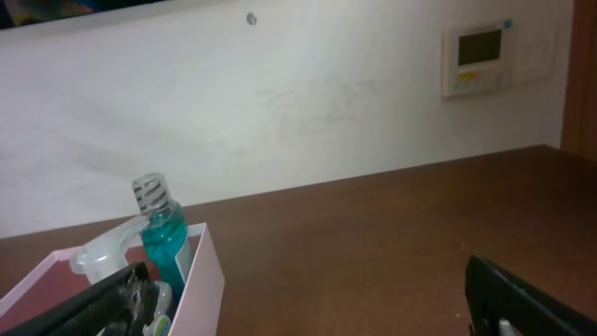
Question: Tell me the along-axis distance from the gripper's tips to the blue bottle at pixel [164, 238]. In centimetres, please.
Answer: 16.9 centimetres

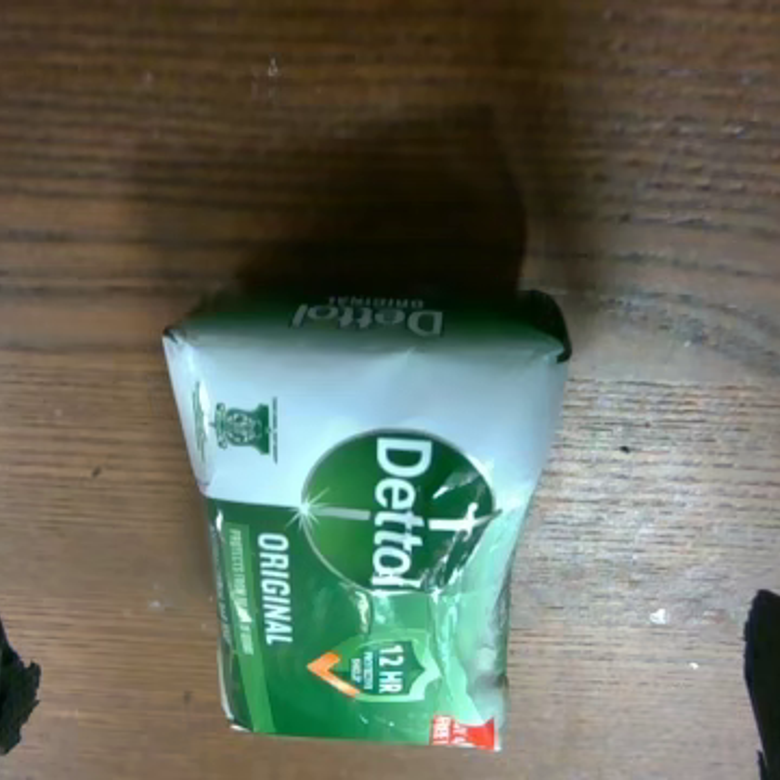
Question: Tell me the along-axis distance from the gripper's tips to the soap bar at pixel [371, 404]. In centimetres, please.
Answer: 1.3 centimetres

